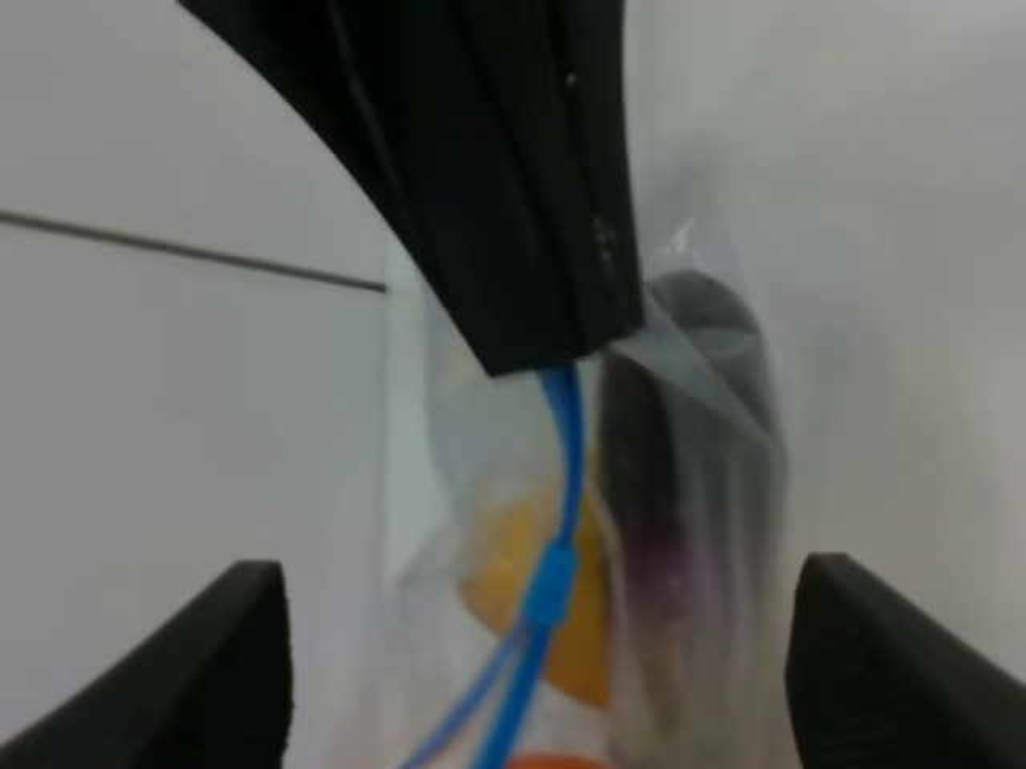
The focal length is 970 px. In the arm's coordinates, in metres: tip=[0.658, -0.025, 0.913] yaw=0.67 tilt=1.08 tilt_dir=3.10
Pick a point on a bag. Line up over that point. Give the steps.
Bag: pixel (706, 402)
Going straight down, the gripper lands at: (1024, 614)
Gap right in the picture ≈ -0.076 m
Gap up in the picture ≈ 0.054 m
Picture right, in the arm's axes = (cos(yaw), sin(yaw)) = (cos(0.67), sin(0.67)) = (0.784, 0.621)
Picture up, in the arm's axes = (-sin(yaw), cos(yaw)) = (-0.621, 0.784)
Move = gap right × picture right + gap up × picture up = -0.076 × (0.784, 0.621) + 0.054 × (-0.621, 0.784) = (-0.093, -0.005) m
New position = tip + move = (0.658, -0.025) + (-0.093, -0.005) = (0.565, -0.030) m
Distance to move = √((-0.093)² + (-0.005)²) = 0.093 m
Already lined up (within 0.02 m)? 0.093 ≥ 0.02, so no
